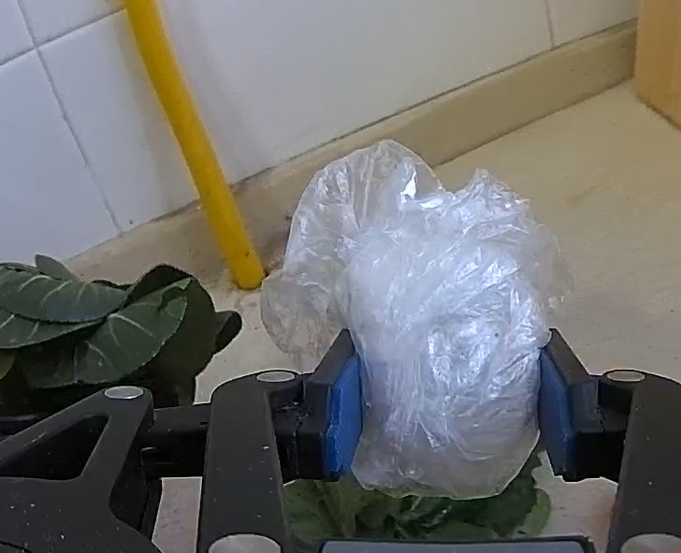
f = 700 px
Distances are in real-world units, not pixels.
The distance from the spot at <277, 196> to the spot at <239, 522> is 38.0cm.
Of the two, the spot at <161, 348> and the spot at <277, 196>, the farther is the spot at <277, 196>.
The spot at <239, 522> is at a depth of 6.7cm.
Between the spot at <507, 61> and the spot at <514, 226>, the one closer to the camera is the spot at <514, 226>.
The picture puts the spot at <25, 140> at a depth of 37.6cm.
